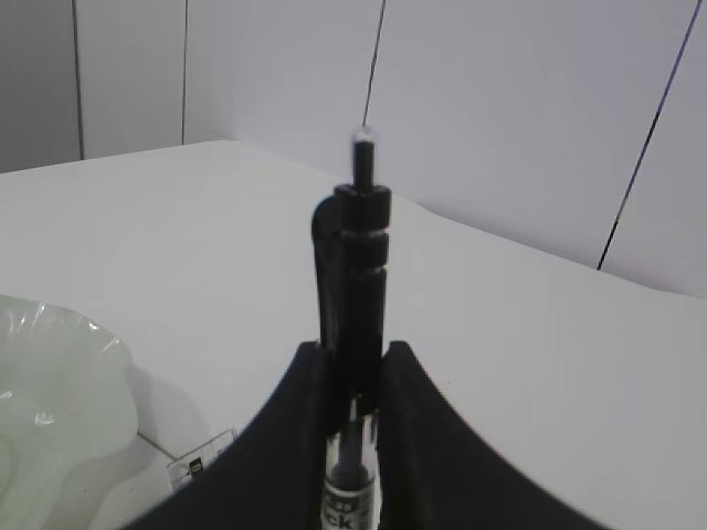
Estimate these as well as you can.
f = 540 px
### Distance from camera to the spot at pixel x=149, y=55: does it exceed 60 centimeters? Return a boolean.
True

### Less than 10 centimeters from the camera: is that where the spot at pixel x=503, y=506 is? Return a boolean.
True

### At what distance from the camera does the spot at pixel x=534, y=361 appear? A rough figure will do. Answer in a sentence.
That's 50 centimeters.

